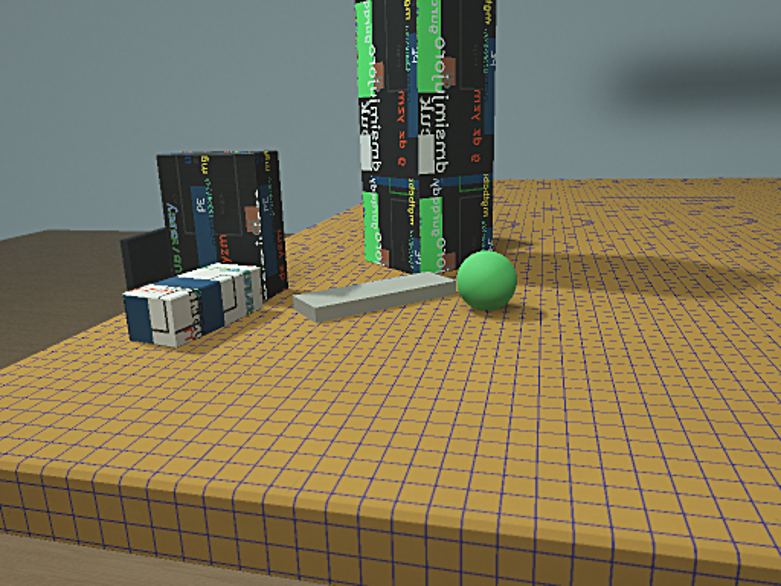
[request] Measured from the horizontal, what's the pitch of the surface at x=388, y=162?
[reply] 90 degrees
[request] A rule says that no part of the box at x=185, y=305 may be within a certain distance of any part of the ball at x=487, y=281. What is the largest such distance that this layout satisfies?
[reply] 118 millimeters
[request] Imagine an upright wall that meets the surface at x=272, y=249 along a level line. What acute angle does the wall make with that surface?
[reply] 0 degrees
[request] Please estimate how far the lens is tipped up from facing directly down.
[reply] 74 degrees
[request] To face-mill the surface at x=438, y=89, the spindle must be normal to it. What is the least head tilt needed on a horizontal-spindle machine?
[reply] 0 degrees
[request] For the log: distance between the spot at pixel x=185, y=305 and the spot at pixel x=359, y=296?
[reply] 99 millimeters
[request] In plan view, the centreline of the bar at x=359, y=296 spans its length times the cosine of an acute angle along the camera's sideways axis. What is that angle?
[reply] 32 degrees
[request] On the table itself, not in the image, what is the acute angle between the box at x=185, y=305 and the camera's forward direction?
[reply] 25 degrees
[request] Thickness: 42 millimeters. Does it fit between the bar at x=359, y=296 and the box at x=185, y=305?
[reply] no
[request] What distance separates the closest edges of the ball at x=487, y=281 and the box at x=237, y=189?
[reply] 122 millimeters
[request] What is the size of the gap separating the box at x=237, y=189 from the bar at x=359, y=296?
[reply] 30 millimeters
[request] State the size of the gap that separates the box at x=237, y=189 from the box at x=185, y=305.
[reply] 14 millimeters
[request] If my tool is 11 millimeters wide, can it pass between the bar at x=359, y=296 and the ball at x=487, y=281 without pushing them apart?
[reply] yes
